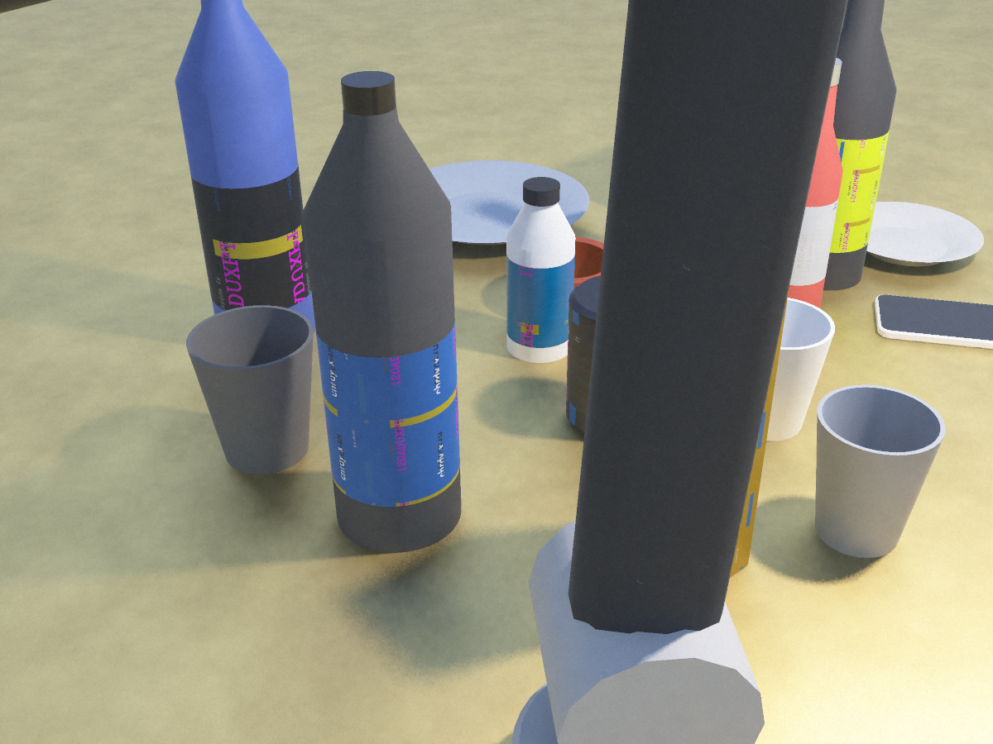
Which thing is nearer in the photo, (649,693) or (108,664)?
(649,693)

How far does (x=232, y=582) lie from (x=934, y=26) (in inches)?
61.81

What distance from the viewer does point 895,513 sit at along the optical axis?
0.717m

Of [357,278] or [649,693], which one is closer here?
[649,693]

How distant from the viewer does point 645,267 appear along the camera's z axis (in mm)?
397

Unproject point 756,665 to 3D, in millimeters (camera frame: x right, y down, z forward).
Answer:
(155, 175, 663)

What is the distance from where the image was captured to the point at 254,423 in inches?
31.19

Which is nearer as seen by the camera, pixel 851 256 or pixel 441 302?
pixel 441 302

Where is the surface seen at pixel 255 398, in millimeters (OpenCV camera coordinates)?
(-169, 19, 778)

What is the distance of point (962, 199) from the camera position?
1.233 metres

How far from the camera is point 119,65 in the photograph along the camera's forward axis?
1681 millimetres

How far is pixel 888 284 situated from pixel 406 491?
0.576 metres

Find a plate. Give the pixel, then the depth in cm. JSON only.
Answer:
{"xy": [920, 235], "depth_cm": 114.8}

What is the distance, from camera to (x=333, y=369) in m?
0.687

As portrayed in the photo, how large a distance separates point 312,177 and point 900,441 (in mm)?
790

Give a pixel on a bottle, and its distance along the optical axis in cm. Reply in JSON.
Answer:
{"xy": [385, 327], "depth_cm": 65.7}

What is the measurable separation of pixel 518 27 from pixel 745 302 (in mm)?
1539

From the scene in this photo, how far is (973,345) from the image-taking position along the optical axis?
0.965 metres

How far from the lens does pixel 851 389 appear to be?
745mm
